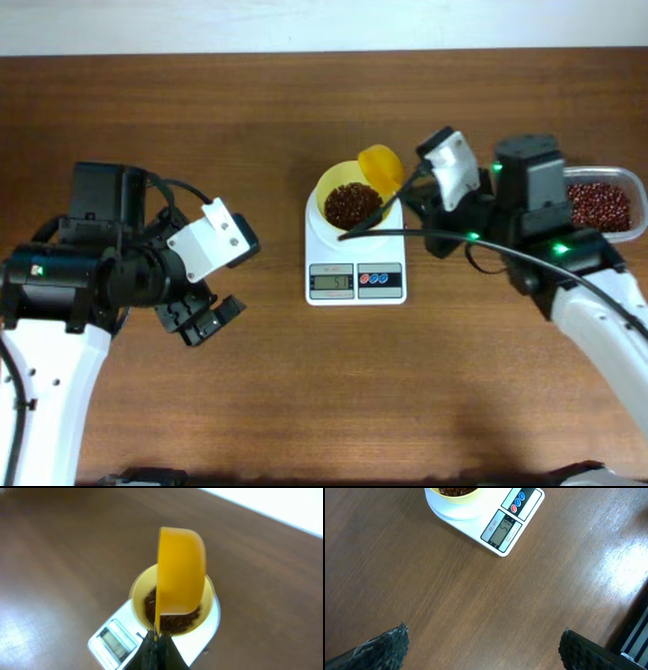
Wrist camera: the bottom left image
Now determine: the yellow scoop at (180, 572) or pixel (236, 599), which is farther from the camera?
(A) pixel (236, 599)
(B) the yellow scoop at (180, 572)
(A)
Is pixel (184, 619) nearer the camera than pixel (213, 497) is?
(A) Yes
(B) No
(A)
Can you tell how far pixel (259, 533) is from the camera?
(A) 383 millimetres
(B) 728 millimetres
(A)
